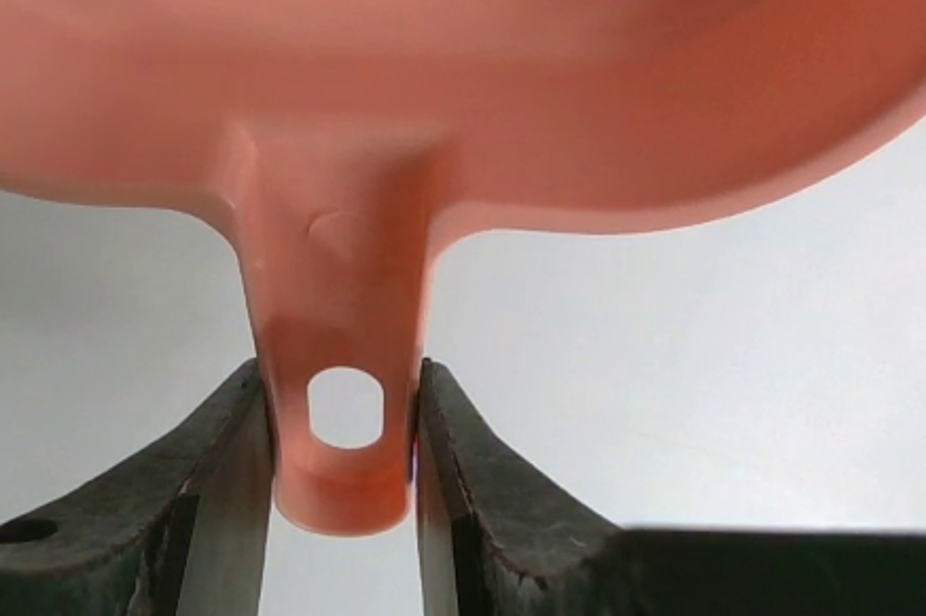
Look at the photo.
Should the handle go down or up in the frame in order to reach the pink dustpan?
up
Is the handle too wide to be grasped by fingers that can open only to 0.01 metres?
Yes
